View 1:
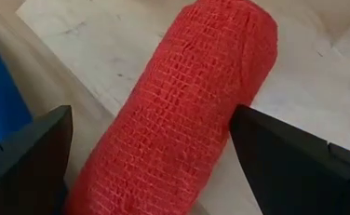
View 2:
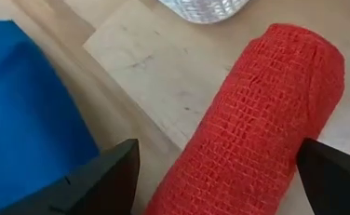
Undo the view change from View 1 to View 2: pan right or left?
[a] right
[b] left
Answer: a
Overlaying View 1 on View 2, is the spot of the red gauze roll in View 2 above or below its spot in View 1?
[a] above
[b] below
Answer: b
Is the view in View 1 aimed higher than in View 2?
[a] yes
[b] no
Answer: b
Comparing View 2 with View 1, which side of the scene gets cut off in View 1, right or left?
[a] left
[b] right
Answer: a
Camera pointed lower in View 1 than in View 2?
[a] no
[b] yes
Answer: b
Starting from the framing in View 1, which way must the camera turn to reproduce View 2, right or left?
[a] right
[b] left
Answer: b
